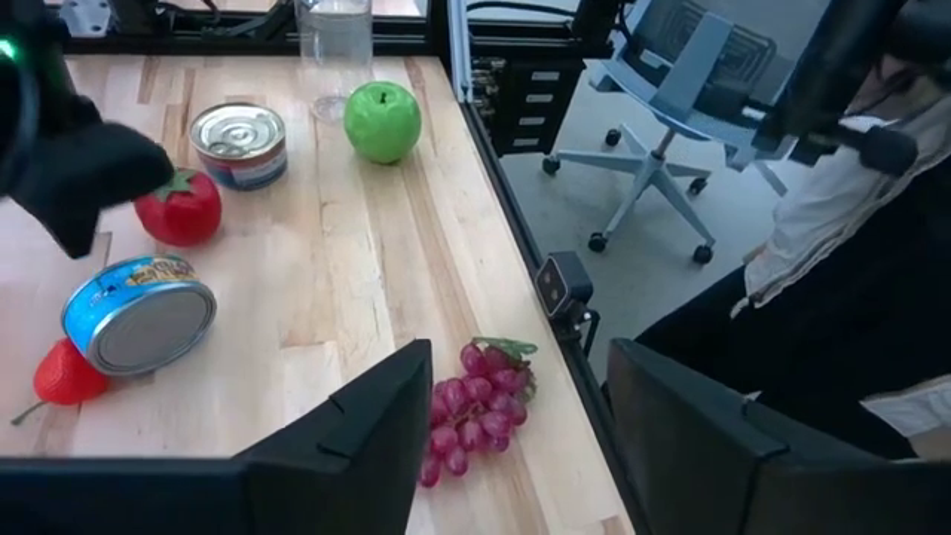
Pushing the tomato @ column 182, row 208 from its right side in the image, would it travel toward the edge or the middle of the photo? the edge
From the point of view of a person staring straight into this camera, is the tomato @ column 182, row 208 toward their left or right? right
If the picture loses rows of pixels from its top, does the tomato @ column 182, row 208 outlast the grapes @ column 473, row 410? no
